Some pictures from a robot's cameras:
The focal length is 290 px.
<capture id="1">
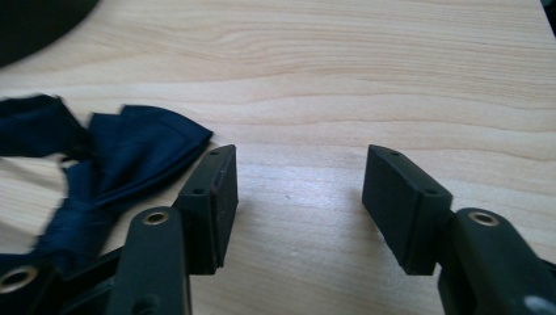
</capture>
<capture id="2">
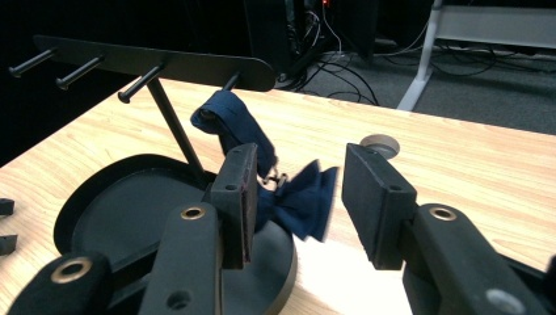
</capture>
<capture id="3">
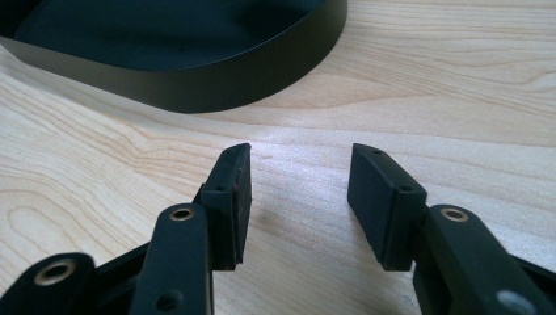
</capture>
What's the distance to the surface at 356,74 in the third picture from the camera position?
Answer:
14.2 centimetres
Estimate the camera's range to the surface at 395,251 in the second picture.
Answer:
7.9 centimetres
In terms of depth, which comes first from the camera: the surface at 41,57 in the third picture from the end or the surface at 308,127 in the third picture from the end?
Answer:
the surface at 308,127 in the third picture from the end
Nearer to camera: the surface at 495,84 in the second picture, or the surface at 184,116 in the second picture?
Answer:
the surface at 184,116 in the second picture
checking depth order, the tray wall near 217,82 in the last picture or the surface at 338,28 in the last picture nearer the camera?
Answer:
the tray wall near 217,82 in the last picture
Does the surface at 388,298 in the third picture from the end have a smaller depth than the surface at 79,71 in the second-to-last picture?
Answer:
yes
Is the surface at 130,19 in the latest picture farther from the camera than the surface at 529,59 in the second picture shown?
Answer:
no
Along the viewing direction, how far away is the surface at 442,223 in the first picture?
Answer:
6.8 centimetres
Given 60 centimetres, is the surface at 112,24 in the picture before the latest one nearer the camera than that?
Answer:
no
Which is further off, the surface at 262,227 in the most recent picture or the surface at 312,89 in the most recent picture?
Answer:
the surface at 312,89 in the most recent picture
